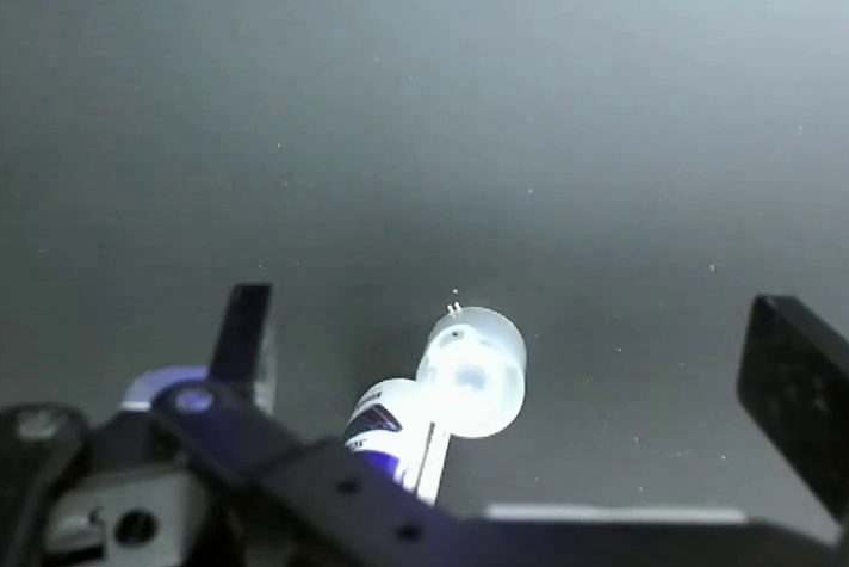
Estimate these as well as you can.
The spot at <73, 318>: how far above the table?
It's 0 mm up.

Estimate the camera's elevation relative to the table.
It's 505 mm up.

